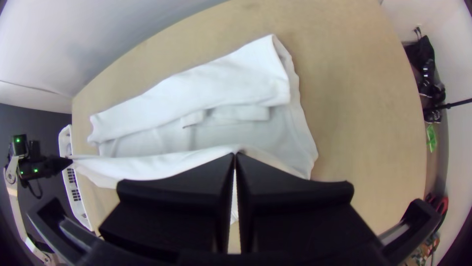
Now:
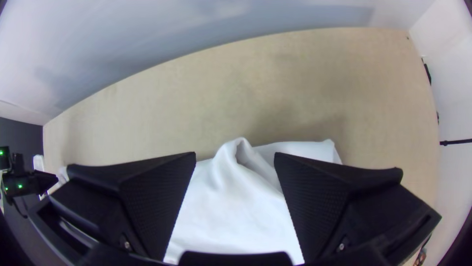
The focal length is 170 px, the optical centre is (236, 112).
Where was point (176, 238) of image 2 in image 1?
[179, 131]
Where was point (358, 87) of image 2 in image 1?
[304, 16]
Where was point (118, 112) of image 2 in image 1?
[148, 56]
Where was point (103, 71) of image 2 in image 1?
[131, 44]
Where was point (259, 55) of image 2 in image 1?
[236, 7]
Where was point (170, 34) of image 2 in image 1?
[183, 10]
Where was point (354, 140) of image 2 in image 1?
[303, 46]
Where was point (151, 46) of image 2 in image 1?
[169, 20]
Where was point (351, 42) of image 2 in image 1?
out of view
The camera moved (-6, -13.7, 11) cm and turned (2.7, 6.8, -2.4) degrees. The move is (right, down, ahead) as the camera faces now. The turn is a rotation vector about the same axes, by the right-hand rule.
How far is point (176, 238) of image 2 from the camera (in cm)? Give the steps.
Same point in image 1: (179, 131)
Lens distortion: too large to triangulate
Depth ~ 18.2 cm
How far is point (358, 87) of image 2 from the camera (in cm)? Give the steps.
Same point in image 1: (304, 16)
Lens distortion: too large to triangulate
Depth ~ 18.6 cm
